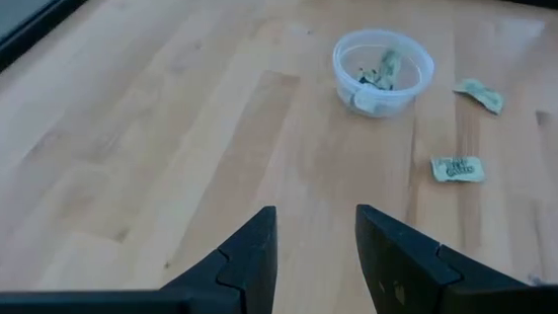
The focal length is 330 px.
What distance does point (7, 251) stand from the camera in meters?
0.28

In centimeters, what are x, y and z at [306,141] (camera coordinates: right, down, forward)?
(2.9, -1.7, 34.8)

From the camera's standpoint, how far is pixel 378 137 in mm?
356

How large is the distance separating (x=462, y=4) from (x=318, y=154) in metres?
0.40

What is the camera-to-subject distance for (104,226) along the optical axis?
0.29 m

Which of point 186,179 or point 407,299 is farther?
point 186,179

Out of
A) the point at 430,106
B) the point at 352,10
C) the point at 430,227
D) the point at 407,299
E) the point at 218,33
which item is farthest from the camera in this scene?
the point at 352,10

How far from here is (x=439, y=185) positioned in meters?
0.32

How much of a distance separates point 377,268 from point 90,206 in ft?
0.95

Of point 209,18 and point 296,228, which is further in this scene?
point 209,18

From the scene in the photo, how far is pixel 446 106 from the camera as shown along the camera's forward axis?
0.39m

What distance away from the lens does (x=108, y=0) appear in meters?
0.49

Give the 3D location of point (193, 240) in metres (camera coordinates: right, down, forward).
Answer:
(-0.073, 0.072, 0.283)

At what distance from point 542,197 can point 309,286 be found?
0.834ft

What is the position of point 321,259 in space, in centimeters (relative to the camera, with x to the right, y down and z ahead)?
(3.6, 8.6, 27.4)

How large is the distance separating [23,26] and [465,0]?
2.120 ft

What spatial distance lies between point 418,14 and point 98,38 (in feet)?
1.52

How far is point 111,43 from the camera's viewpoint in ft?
1.41

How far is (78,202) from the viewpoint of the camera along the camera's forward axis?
301 millimetres

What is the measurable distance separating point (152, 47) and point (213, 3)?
0.13 metres

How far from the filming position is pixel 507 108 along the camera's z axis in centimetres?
39.1

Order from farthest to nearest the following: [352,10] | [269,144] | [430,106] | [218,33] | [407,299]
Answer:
[352,10], [218,33], [430,106], [269,144], [407,299]
